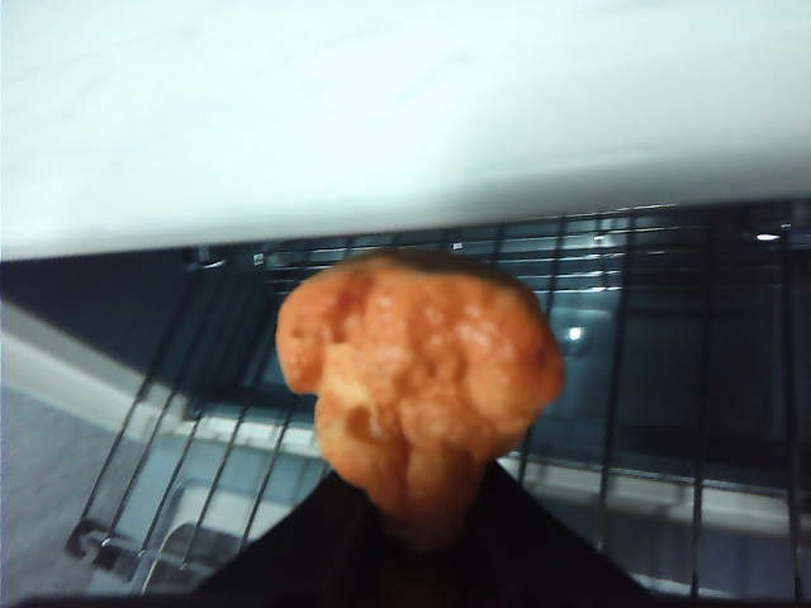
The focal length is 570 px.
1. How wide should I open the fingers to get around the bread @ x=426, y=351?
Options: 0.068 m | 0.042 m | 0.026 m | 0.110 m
0.042 m
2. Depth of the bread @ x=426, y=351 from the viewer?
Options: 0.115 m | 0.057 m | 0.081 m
0.081 m
